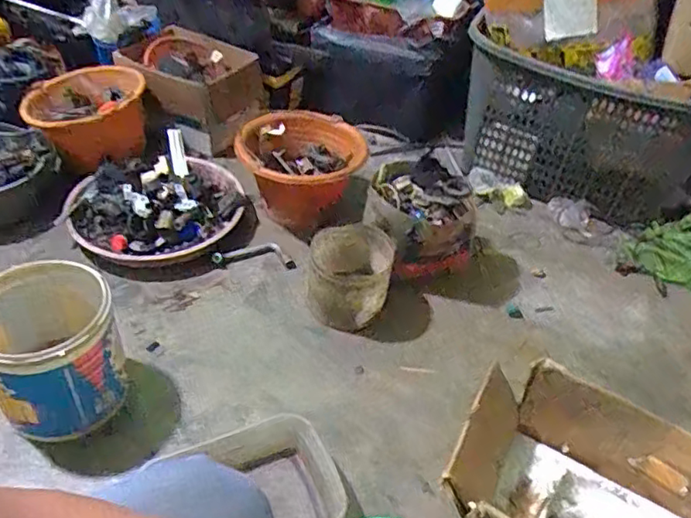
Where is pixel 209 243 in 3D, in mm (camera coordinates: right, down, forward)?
(-258, -28, 1121)

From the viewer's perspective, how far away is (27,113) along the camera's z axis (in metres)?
1.186

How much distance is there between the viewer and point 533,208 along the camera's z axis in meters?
1.339

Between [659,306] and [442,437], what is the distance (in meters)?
0.549

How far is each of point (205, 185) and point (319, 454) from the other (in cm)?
61.9

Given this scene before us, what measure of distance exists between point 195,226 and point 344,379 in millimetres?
425

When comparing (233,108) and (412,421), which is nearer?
(412,421)

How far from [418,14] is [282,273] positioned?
0.680 metres

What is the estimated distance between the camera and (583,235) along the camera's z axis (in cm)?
128.9

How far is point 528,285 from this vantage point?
116.3cm

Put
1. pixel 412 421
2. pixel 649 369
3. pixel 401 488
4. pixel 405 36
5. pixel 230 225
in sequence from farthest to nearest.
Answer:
pixel 405 36
pixel 230 225
pixel 649 369
pixel 412 421
pixel 401 488

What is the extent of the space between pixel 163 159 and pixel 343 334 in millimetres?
587

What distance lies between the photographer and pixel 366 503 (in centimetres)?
82.6

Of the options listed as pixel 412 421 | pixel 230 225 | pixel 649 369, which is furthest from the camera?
pixel 230 225

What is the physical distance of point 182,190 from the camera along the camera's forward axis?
118.3 centimetres

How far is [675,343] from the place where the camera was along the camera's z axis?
1077 mm

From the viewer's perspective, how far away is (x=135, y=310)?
3.425ft

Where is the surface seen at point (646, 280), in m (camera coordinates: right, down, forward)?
(0.601, 0.043, 1.185)

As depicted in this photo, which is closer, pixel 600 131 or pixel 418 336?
pixel 418 336

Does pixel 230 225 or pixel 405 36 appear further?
pixel 405 36

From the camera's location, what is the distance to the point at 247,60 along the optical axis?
55.55 inches

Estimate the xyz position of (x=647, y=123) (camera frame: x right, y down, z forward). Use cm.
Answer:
(59.1, -26.6, 116.3)

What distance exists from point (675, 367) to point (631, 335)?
0.087 m
